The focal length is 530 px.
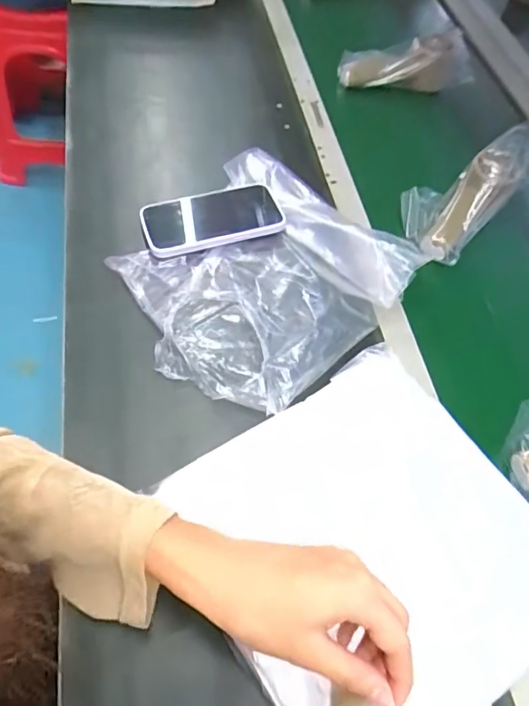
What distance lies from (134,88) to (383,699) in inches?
26.77

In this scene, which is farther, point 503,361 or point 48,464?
point 503,361

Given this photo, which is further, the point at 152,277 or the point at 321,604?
the point at 152,277

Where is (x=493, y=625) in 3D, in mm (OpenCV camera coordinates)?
(170, 202, 391)

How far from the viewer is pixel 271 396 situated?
18.07 inches

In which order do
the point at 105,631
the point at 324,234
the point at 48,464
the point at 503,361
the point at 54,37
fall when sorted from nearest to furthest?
the point at 48,464 < the point at 105,631 < the point at 324,234 < the point at 503,361 < the point at 54,37

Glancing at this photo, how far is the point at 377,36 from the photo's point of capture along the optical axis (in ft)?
3.304

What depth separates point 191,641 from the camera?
0.377 m

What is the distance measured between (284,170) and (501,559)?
0.453 m

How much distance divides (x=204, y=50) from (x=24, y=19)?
73.1cm

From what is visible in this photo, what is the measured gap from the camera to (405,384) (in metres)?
0.467

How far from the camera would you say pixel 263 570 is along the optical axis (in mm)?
288

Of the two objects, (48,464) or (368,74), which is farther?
(368,74)

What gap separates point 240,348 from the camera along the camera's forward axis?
19.97 inches

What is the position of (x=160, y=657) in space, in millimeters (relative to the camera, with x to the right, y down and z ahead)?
(-73, 215, 371)

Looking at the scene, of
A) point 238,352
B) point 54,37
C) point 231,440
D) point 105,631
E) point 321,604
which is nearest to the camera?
point 321,604

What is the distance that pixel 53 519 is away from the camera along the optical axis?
0.320 meters

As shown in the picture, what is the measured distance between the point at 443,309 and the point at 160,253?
0.343m

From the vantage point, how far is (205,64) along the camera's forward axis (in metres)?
0.694

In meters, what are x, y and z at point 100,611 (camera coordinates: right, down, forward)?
(-0.113, 0.178, 0.363)

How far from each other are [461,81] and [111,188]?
0.503 meters

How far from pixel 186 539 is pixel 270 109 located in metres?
0.568

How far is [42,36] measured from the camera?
4.050 feet
